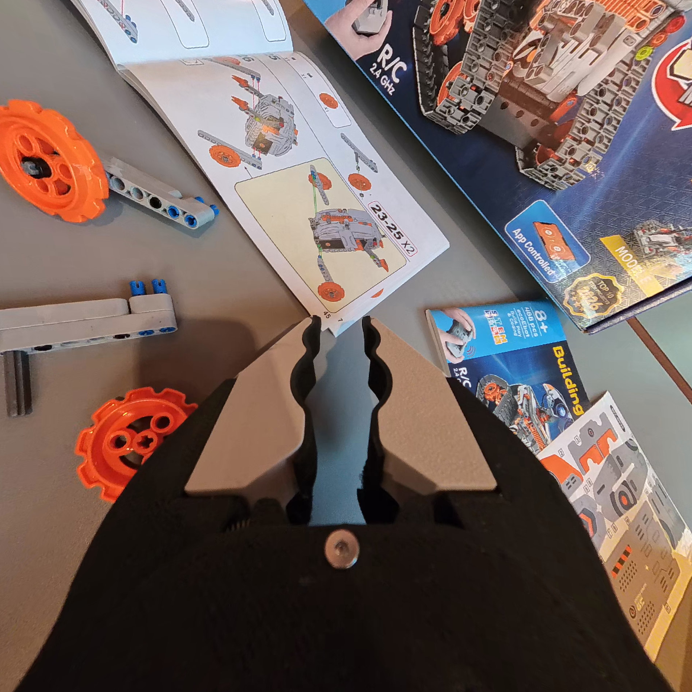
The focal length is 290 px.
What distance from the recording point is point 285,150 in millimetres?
179

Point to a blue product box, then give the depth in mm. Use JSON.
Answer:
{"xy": [545, 129], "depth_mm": 173}

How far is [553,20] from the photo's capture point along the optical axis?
6.07 inches

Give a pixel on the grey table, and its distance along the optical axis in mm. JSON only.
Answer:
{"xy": [232, 268], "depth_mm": 150}

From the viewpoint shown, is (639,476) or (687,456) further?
(687,456)

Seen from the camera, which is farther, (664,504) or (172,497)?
(664,504)

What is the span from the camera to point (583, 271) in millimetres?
192

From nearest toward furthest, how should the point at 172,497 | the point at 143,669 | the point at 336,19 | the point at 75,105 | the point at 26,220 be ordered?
the point at 143,669 → the point at 172,497 → the point at 26,220 → the point at 75,105 → the point at 336,19

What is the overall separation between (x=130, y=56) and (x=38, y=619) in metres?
0.251

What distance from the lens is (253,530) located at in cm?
5.3

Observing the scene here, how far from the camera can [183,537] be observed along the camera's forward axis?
5.6cm

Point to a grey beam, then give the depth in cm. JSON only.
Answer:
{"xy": [156, 192], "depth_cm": 13.1}

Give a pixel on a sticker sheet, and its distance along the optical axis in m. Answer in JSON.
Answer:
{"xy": [620, 506], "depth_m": 0.198}

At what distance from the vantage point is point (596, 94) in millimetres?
158

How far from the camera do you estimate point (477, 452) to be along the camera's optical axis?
2.79 inches

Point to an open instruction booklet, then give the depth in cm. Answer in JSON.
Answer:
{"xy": [300, 178], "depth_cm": 18.0}

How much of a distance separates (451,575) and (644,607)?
9.76 inches

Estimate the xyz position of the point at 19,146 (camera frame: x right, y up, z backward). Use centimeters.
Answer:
(-12.2, 7.5, -10.9)

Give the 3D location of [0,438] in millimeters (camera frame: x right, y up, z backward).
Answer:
(-118, -31, -100)

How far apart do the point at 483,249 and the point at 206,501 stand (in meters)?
0.247

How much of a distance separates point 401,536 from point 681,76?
24.4cm

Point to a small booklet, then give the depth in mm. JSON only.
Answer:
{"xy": [507, 370], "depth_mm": 196}

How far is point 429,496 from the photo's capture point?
0.207 feet
